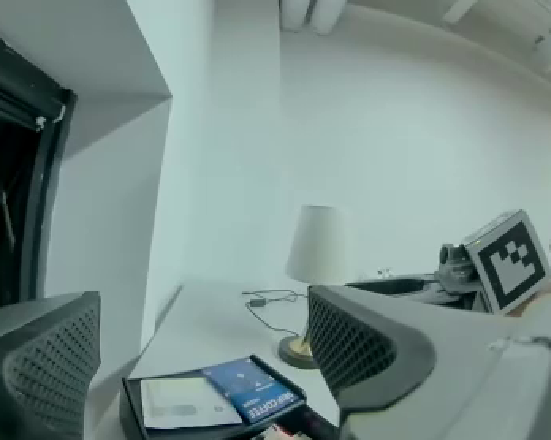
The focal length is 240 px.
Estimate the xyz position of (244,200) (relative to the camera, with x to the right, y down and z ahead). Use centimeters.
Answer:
(-13.9, -8.9, 110.5)

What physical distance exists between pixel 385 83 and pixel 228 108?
3.585 feet

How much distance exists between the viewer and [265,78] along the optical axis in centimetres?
110.0

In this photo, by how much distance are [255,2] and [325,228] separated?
1372 mm

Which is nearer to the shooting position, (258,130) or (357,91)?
(258,130)

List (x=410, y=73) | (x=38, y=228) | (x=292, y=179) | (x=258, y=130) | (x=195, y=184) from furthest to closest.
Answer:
1. (x=410, y=73)
2. (x=292, y=179)
3. (x=258, y=130)
4. (x=195, y=184)
5. (x=38, y=228)

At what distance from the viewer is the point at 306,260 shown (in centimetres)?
55.8

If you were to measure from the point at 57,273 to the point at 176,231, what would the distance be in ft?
1.212

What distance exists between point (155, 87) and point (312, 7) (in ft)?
4.768

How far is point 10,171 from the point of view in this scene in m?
0.319

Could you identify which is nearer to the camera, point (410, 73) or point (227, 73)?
point (227, 73)

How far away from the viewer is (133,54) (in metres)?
0.293

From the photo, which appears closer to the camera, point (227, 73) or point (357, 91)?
point (227, 73)

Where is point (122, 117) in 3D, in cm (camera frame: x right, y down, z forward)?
(-34.9, -23.4, 44.2)

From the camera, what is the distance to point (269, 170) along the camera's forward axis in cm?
112.9

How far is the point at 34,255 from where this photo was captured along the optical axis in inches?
14.75

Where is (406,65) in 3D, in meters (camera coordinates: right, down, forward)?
(1.000, -1.008, 1.481)

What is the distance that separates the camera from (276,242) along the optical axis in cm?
127.0

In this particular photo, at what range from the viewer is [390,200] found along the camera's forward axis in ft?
4.678

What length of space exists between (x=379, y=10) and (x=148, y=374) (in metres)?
2.418

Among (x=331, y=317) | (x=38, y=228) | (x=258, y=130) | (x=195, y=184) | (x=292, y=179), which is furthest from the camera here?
(x=292, y=179)

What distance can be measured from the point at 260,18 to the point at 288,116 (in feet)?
1.973

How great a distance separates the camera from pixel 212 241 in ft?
3.533
